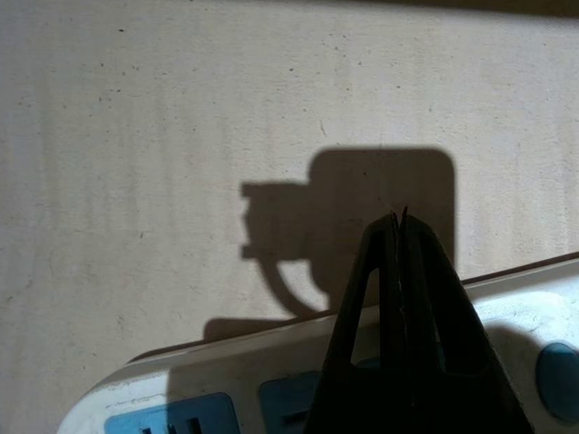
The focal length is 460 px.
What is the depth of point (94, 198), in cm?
15.9
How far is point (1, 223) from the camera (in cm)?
15.8
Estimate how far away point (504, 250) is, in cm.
14.7
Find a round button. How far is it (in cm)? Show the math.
Pixel: (562, 374)
Opposite edges: (560, 343), (566, 423)
Apparent size = √((566 - 560)² + (423 - 343)²) = 80 px
Actual size ≈ 2.0 cm
Distance from the camera = focal length · actual size / apparent size = 460 · 2.0 / 80 = 11.5 cm
